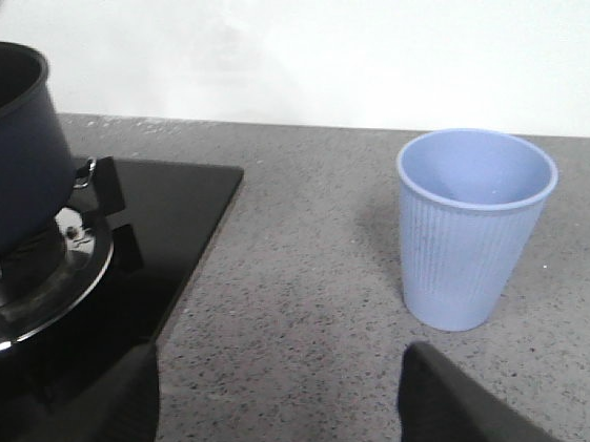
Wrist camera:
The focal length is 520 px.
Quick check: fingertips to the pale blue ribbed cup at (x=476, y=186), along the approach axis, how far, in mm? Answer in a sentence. Depth-wise, along the approach, the pale blue ribbed cup at (x=476, y=186) lies in front of the fingers by 214 millimetres.
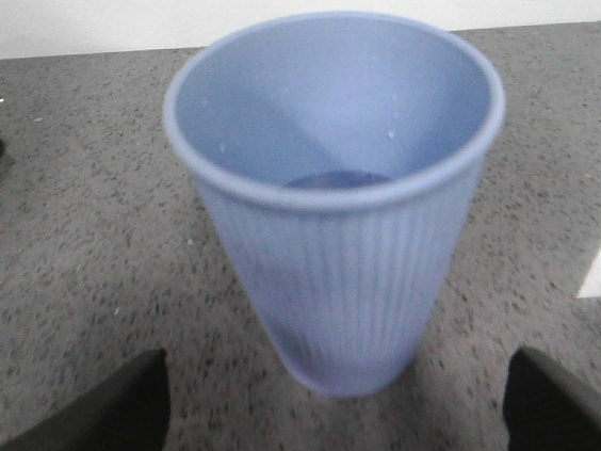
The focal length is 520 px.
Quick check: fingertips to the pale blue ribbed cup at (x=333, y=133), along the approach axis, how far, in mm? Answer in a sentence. Depth-wise, along the approach, the pale blue ribbed cup at (x=333, y=133) lies in front of the fingers by 80 millimetres.
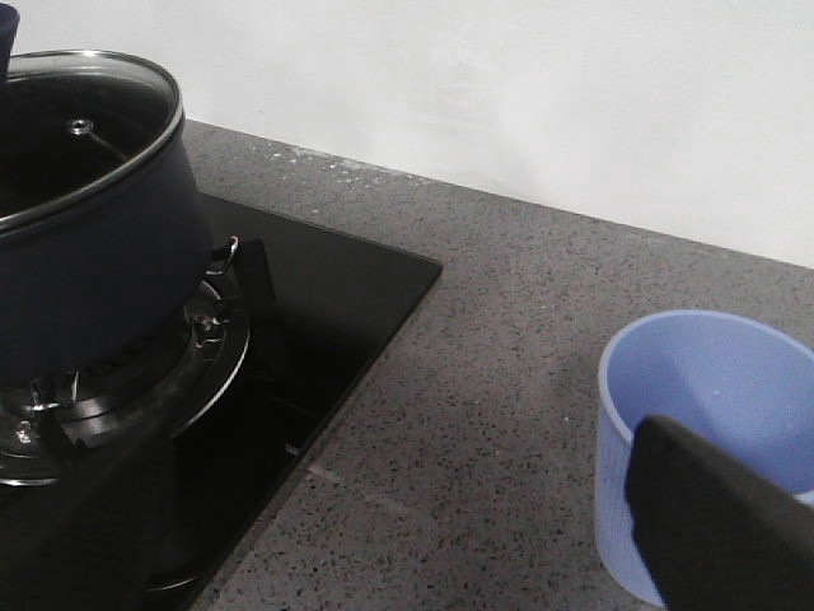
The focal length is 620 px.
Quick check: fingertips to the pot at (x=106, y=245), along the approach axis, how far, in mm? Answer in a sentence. Depth-wise, along the approach, the pot at (x=106, y=245) lies in front of the fingers by 152 millimetres.
